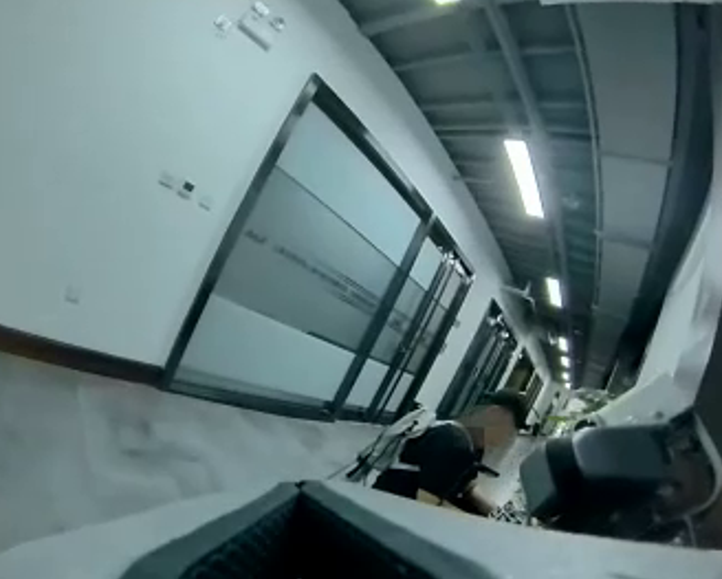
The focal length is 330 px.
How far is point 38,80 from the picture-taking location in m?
1.14

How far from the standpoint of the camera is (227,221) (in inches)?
87.12

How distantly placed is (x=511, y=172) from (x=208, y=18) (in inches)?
132.50

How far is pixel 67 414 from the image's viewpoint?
1200 mm

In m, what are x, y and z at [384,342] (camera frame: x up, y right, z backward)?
(-0.626, 0.284, -3.958)

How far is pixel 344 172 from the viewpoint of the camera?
2.91 m

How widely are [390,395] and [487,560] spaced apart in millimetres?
4517

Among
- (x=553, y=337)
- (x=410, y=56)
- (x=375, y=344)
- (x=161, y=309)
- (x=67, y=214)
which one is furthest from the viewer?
(x=553, y=337)

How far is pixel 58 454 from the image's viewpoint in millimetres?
947

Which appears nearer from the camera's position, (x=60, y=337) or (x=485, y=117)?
(x=60, y=337)

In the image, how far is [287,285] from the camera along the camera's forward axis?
2.76 metres

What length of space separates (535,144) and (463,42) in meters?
1.14

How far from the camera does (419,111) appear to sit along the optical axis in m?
3.39

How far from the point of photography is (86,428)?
4.000 ft

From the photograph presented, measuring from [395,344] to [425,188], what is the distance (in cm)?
188.4

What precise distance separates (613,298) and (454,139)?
3142 millimetres

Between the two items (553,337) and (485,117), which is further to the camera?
(553,337)

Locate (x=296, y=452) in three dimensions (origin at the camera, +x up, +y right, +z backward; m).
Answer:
(-1.273, -0.480, -2.365)

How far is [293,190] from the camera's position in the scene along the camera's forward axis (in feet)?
8.47

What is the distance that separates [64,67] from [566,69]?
3.32m

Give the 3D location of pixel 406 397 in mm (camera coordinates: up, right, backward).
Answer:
(-1520, 668, -4601)

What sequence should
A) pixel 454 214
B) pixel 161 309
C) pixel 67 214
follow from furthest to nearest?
pixel 454 214 > pixel 161 309 > pixel 67 214

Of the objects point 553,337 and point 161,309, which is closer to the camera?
point 161,309
